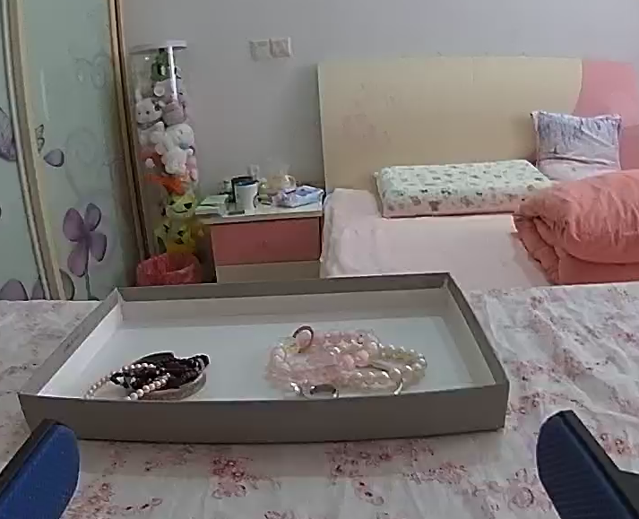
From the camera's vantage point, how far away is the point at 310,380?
389mm

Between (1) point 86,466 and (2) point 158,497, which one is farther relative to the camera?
(1) point 86,466

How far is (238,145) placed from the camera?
2.387 m

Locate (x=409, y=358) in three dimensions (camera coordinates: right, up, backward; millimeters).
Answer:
(68, -75, -412)

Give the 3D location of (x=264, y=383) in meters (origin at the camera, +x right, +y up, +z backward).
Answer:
(-0.040, -0.091, -0.401)

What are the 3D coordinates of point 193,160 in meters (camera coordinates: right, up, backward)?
(-0.536, 0.420, -2.289)

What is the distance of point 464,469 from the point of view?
293mm

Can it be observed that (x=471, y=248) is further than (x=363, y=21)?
No

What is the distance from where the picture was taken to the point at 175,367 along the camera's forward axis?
1.323 feet

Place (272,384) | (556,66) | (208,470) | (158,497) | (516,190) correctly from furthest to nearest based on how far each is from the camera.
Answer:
(556,66), (516,190), (272,384), (208,470), (158,497)

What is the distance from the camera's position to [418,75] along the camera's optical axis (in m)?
2.209

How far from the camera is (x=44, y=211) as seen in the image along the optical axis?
5.415ft

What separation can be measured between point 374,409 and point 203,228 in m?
1.970

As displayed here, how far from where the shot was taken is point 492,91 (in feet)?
7.230

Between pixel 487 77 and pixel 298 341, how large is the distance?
6.795 feet

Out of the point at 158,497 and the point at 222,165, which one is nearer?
the point at 158,497

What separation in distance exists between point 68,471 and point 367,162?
89.02 inches

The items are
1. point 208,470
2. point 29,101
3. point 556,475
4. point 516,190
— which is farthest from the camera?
point 516,190

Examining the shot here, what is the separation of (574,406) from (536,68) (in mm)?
2192

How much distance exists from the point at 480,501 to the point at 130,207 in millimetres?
2334

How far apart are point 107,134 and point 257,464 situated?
2141 mm

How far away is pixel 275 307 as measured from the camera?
1.691 feet

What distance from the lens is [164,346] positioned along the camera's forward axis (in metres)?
0.466
